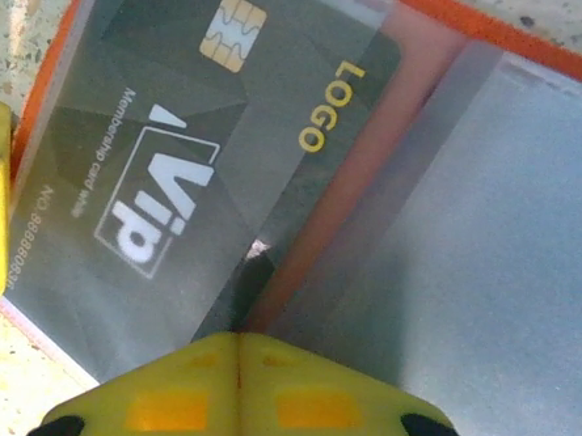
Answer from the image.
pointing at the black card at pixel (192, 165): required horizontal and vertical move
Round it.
Left by 1 centimetre; up by 3 centimetres.
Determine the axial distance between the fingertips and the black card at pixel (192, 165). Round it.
1 centimetre.
